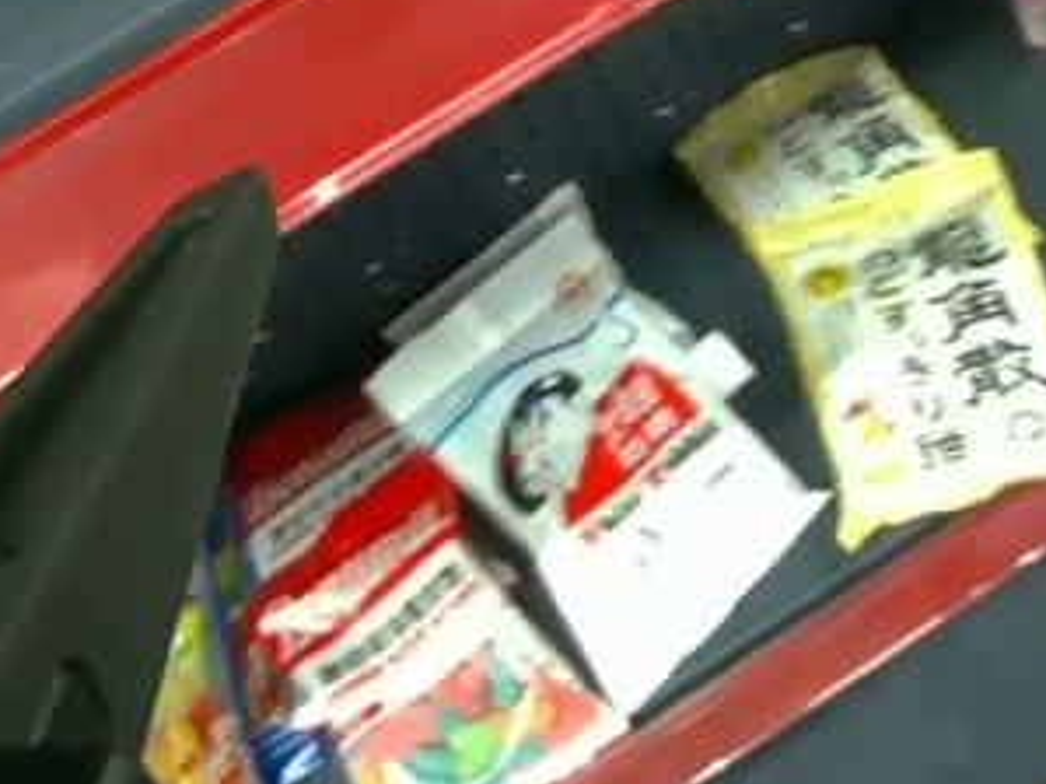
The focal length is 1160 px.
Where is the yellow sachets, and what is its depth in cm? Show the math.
Pixel: (921, 334)
Edges: (793, 336), (1037, 231)
Size in pixels = √((1037 − 793)² + (336 − 231)²) = 266 px
True size ≈ 13.6 cm
Depth = focal length × true size ÷ size in pixels = 1160 × 13.6 ÷ 266 = 59.3 cm
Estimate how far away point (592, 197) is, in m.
0.71
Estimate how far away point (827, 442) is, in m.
0.56
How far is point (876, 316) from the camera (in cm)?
58.6
